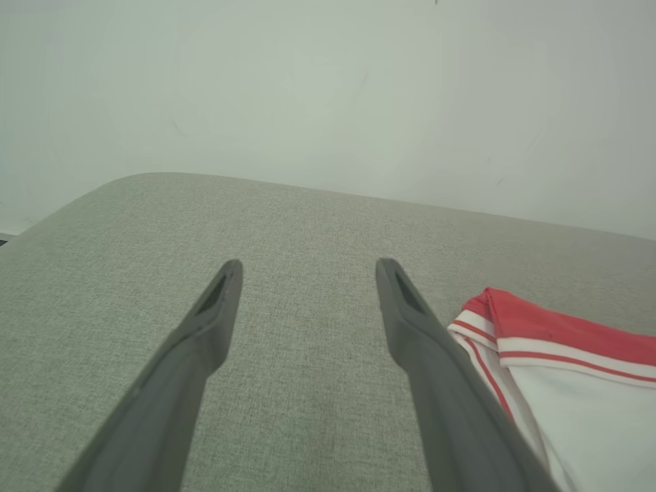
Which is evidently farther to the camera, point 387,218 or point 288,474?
point 387,218

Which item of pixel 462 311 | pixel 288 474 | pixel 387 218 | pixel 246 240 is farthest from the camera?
pixel 387 218

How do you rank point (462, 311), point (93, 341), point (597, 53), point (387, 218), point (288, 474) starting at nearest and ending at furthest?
point (288, 474)
point (93, 341)
point (462, 311)
point (387, 218)
point (597, 53)

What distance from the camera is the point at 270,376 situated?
193 millimetres

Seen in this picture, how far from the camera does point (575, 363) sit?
0.223m

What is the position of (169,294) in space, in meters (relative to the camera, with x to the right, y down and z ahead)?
(-0.119, 0.036, 0.239)

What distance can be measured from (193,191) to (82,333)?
23.3cm

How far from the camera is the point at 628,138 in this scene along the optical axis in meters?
0.558

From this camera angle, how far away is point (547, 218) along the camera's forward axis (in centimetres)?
63.4

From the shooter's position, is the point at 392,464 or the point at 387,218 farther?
the point at 387,218

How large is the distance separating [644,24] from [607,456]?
1.980 feet

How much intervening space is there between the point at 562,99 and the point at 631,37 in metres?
0.114

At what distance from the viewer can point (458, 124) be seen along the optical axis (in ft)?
1.849

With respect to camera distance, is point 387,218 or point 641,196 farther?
point 641,196

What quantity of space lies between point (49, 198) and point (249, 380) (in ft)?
2.490

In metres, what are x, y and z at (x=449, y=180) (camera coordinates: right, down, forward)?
(0.216, -0.117, 0.610)

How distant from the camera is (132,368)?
7.39 inches

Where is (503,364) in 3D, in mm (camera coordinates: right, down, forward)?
(115, 78, 219)

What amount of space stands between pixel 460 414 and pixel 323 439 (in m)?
0.131

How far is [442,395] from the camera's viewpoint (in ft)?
0.217

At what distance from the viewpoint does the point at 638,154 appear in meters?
0.569

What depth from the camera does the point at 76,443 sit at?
152mm

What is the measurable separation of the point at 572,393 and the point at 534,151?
485 mm
